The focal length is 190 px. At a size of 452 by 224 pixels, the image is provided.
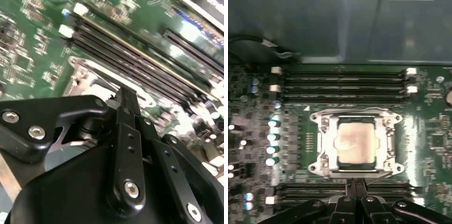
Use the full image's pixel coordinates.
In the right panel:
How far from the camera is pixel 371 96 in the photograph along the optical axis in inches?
8.34

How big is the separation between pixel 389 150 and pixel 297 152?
10.1cm

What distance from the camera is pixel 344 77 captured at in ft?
0.70

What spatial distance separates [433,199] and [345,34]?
0.19 m

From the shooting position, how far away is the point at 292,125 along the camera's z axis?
7.97 inches

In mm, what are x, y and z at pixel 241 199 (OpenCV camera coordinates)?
(-106, 95, 199)

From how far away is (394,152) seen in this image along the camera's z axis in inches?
7.88

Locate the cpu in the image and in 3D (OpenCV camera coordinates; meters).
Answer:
[356,142], at (0.018, 0.032, 0.198)

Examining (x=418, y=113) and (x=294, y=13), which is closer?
(x=294, y=13)

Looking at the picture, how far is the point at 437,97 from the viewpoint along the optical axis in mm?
212

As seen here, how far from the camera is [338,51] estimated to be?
0.20m

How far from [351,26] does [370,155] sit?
0.13 meters

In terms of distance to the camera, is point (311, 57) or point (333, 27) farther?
point (311, 57)

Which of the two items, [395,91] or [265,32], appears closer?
[265,32]

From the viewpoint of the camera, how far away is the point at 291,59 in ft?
0.70

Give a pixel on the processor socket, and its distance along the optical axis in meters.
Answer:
(319,145), 0.201 meters

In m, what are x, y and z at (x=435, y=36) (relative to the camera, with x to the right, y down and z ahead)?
(0.083, -0.066, 0.159)

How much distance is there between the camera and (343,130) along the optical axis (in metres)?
0.20

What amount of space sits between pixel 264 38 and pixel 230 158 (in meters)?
0.13
